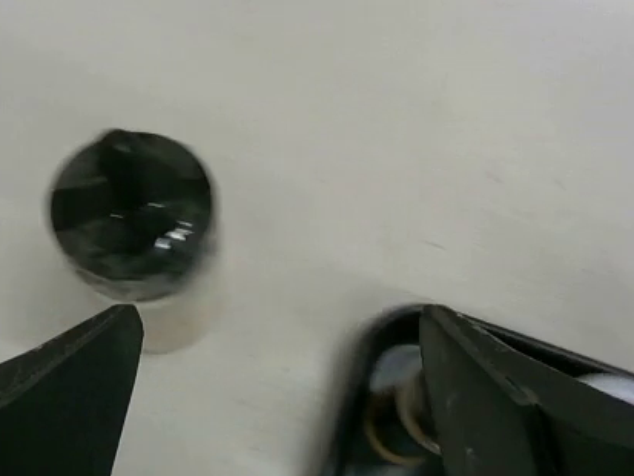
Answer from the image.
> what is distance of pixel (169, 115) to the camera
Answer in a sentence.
The depth of pixel (169, 115) is 36.6 cm.
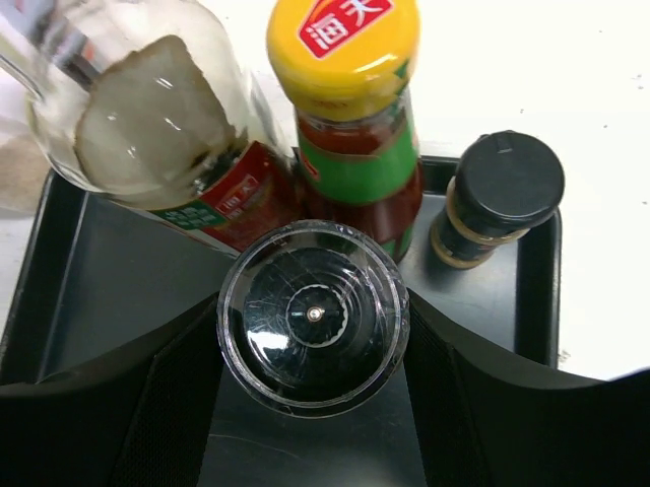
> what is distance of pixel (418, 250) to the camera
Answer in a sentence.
The depth of pixel (418, 250) is 25.9 cm.
